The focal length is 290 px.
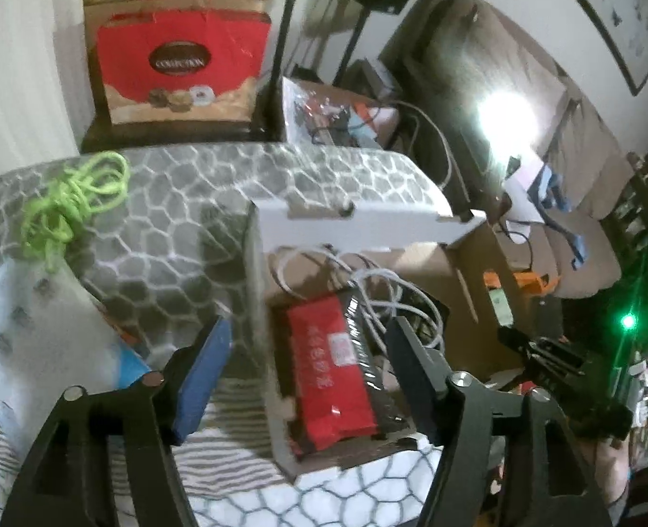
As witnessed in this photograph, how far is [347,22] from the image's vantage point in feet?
2.489

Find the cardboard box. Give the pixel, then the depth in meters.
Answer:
(356, 226), 0.245 meters

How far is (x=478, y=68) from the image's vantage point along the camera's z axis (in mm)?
645

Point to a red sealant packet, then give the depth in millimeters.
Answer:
(333, 368), 165 millimeters

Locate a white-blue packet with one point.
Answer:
[23, 335]

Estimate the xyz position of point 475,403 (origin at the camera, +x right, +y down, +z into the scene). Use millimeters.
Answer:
(42, 39, 66)

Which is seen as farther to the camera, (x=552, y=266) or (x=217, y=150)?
(x=552, y=266)

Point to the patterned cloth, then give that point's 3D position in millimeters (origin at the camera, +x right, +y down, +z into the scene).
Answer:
(166,226), at (-141, -32, 233)

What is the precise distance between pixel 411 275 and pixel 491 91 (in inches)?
30.64

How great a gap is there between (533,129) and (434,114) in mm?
548

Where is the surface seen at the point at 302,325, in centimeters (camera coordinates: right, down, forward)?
(-1.4, 4.1, 19.1)

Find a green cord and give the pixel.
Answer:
[71, 197]

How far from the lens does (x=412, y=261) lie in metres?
0.303

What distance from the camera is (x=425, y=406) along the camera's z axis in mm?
79

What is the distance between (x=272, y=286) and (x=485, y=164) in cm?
49.2

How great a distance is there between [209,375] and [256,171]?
245mm

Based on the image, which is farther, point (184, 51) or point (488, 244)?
point (184, 51)

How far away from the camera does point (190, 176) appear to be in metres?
0.263

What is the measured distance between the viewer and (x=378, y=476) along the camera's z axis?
19.1cm

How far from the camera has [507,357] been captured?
263 mm

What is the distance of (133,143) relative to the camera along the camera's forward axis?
0.491m

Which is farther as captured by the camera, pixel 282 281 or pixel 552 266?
pixel 552 266

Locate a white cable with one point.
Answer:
[380, 292]
